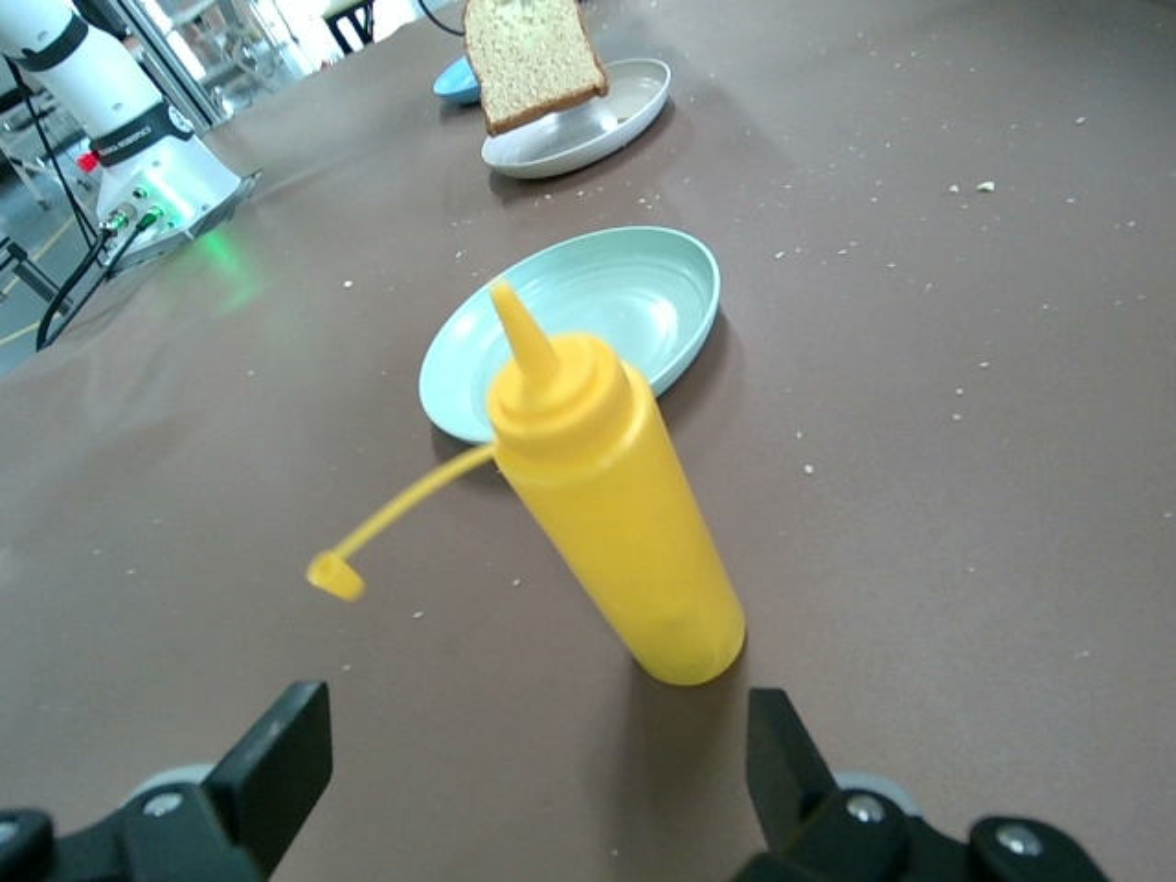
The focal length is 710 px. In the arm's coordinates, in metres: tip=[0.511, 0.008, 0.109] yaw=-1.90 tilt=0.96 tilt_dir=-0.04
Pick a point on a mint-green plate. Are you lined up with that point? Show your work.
Mint-green plate: at (634, 285)
Where the gripper would land, going straight down: (687, 841)
Error right in the picture ≈ 0.002 m
Error up in the picture ≈ 0.336 m
Picture right, in the arm's axes = (cos(yaw), sin(yaw)) = (cos(-1.90), sin(-1.90)) = (-0.323, -0.946)
Picture up, in the arm's axes = (-sin(yaw), cos(yaw)) = (0.946, -0.323)
Move = error right * picture right + error up * picture up = 0.002 * (-0.323, -0.946) + 0.336 * (0.946, -0.323) = (0.317, -0.110) m
Goal = tip + move = (0.511, 0.008) + (0.317, -0.110) = (0.828, -0.102) m
Length of the move = sqrt(0.317^2 + (-0.110)^2) = 0.336 m
Lined up (within 0.02 m)? 0.336 >= 0.02, so no
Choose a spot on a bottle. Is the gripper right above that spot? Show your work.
Bottle: at (585, 454)
Where the gripper would land, going straight down: (687, 841)
Error right in the picture ≈ 0.019 m (measured in the arm's xy plane; from this camera angle, the point appears left of the landing spot)
Error up in the picture ≈ 0.052 m
Picture right, in the arm's axes = (cos(yaw), sin(yaw)) = (cos(-1.90), sin(-1.90)) = (-0.323, -0.946)
Picture up, in the arm's axes = (-sin(yaw), cos(yaw)) = (0.946, -0.323)
Move = error right * picture right + error up * picture up = 0.019 * (-0.323, -0.946) + 0.052 * (0.946, -0.323) = (0.043, -0.035) m
Goal = tip + move = (0.511, 0.008) + (0.043, -0.035) = (0.554, -0.027) m
Length of the move = sqrt(0.043^2 + (-0.035)^2) = 0.055 m
Lined up (within 0.02 m)? 0.055 >= 0.02, so no
